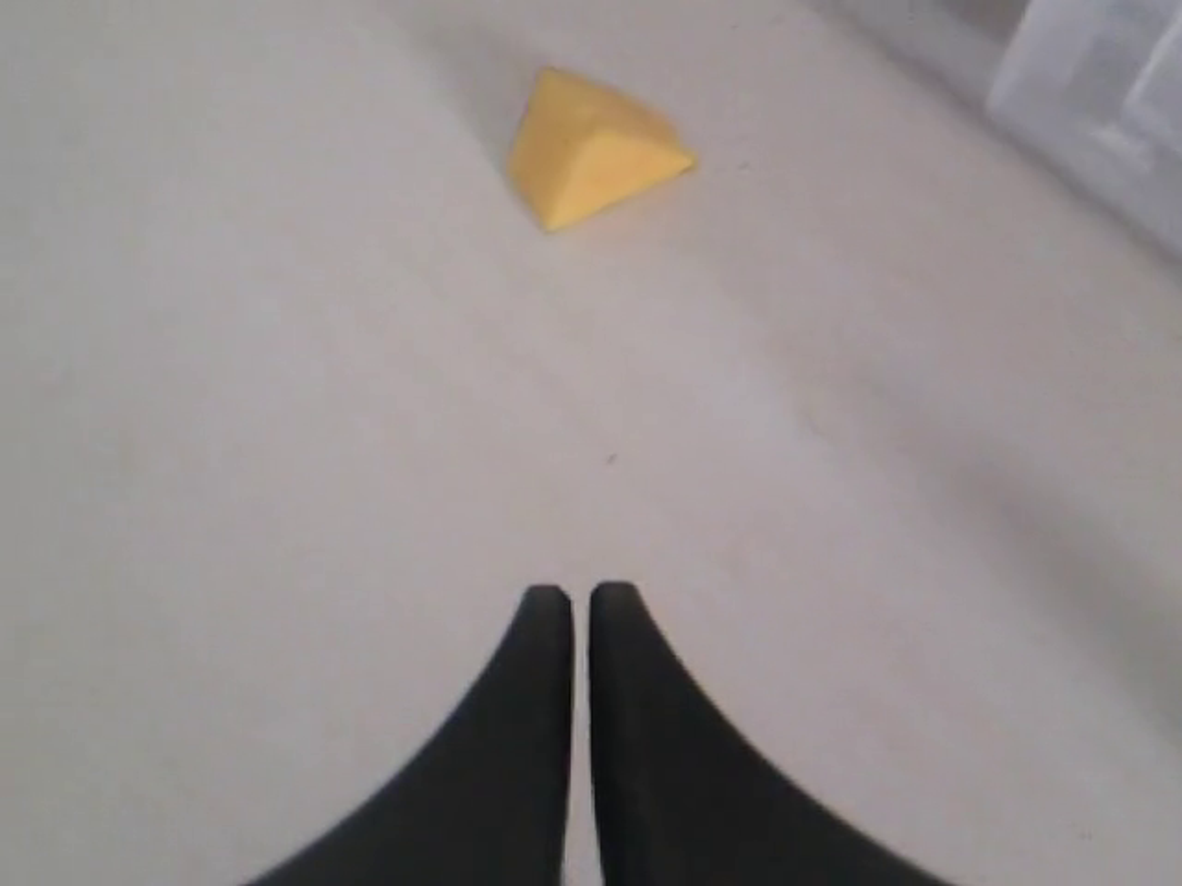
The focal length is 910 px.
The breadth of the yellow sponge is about 0.056 meters.
